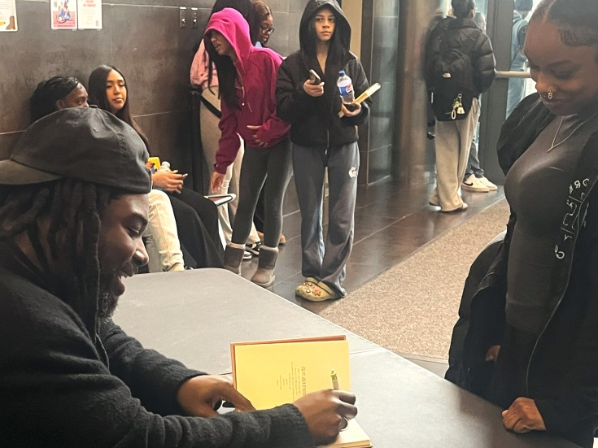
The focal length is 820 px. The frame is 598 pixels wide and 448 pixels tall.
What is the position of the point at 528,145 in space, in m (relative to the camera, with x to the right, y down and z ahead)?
(0.52, -0.18, 1.86)

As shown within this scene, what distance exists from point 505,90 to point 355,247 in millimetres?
3307

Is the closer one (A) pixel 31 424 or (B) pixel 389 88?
(A) pixel 31 424

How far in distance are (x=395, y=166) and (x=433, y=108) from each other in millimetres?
1443

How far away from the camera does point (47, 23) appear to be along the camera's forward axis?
4.25 m

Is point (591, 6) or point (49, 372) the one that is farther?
point (591, 6)

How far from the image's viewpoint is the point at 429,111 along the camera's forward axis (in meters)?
7.90

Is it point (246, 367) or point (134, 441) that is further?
point (246, 367)

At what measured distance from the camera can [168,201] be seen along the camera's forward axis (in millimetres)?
3998

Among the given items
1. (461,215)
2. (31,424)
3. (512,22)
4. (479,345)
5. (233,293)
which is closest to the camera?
(31,424)

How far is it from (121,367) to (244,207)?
3.18 m

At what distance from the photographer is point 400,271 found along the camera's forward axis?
204 inches

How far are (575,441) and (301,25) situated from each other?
10.8ft

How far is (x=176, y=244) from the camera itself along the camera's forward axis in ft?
12.8

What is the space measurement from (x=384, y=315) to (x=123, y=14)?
7.47 feet

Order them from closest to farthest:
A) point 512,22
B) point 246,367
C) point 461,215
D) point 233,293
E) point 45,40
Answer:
point 246,367, point 233,293, point 45,40, point 461,215, point 512,22

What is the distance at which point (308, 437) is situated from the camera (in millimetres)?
1348

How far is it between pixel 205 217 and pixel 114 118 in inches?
119

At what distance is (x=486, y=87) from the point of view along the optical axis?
21.8 ft

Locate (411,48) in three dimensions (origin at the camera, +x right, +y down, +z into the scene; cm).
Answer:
(107, -167, 782)

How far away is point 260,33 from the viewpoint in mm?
5221

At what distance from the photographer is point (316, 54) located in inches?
174

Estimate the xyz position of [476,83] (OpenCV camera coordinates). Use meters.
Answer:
(1.43, -1.14, 6.64)
